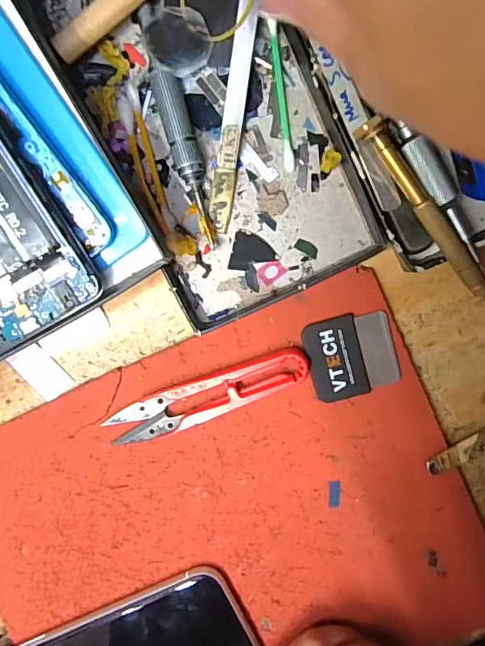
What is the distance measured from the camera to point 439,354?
0.790ft

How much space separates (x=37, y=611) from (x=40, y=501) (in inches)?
2.47

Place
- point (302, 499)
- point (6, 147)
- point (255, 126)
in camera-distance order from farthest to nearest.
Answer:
point (302, 499)
point (255, 126)
point (6, 147)

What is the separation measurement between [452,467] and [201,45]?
0.231 meters

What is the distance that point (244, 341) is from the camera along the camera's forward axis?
23.7cm

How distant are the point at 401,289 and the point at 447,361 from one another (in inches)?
1.72

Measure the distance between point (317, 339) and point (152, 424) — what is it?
9.3 centimetres

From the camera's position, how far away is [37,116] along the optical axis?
7.41 inches

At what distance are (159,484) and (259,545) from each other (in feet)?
0.200

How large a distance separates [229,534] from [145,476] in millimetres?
54

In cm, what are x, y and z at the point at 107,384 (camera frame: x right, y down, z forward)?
(-6.9, 3.1, 24.4)

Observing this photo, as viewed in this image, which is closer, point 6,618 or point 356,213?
point 356,213

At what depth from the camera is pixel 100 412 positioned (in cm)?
24.5

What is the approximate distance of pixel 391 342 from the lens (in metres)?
0.234

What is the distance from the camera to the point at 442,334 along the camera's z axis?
0.785ft

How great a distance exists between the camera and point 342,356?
233mm

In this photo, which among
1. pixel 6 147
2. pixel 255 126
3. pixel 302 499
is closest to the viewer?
pixel 6 147

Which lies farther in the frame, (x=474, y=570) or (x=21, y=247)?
(x=474, y=570)

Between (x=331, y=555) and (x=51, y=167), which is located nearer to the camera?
(x=51, y=167)

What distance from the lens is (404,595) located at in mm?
253

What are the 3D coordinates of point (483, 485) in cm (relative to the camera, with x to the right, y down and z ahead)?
(12.5, 8.4, 24.9)

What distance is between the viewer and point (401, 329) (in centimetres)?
23.9

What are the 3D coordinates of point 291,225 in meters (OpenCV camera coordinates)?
(0.024, -0.047, 0.232)
